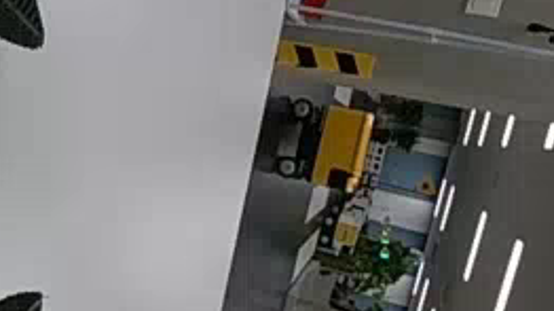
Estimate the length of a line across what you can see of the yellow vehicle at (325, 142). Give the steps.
Physical size ≈ 69.6 cm
Edge pixels: (316, 182), (334, 106)
Size in pixels = √((334 - 316)² + (182 - 106)²) = 78 px
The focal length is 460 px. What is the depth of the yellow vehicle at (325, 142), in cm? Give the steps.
Distance from the camera = focal length × physical size / size in pixels = 460 × 69.6 / 78 = 410.5 cm
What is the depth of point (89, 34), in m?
0.255
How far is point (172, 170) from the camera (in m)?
0.393
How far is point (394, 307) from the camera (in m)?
11.364
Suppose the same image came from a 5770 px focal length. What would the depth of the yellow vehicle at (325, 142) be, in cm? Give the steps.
Distance from the camera = focal length × physical size / size in pixels = 5770 × 69.6 / 78 = 5148.6 cm
